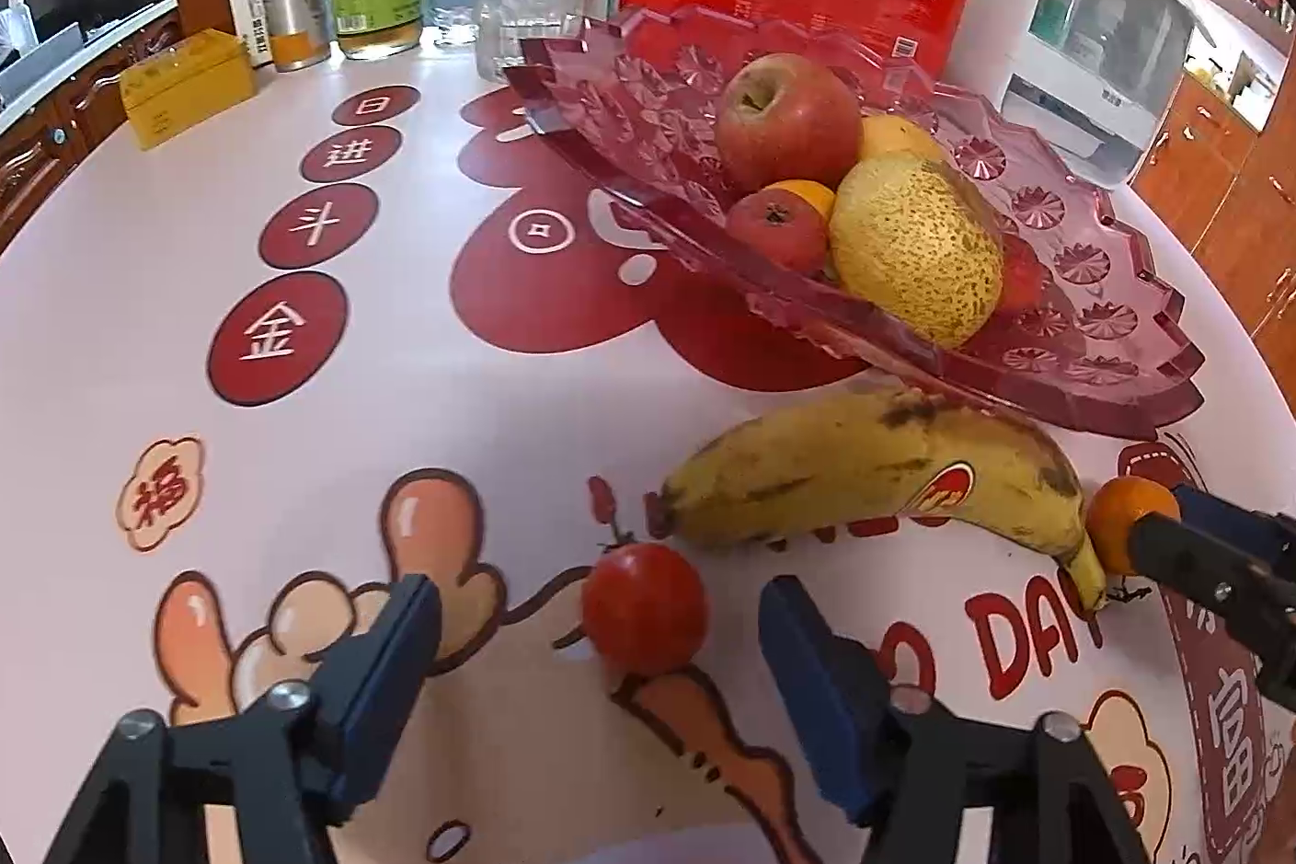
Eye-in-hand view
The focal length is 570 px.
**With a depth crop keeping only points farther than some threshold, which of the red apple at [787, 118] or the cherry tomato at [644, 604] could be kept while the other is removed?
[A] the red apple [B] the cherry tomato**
A

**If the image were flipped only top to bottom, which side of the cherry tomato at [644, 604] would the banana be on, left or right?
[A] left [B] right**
B

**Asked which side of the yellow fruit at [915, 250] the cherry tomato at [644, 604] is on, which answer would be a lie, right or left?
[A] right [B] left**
A

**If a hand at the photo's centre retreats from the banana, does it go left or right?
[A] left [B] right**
A

